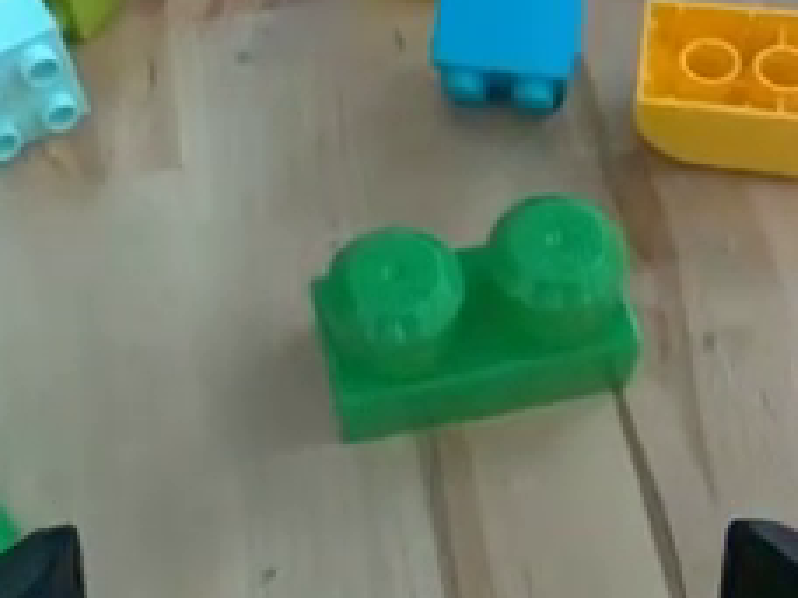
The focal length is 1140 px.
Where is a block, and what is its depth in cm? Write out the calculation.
Location: (488, 330)
Endpoints: (323, 346), (625, 283)
Apparent size = sqrt((625 - 323)^2 + (346 - 283)^2) = 309 px
True size ≈ 5.9 cm
Distance = focal length * true size / apparent size = 1140 * 5.9 / 309 = 21.8 cm
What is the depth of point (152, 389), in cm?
25.3
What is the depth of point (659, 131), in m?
0.256
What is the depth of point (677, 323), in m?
0.250
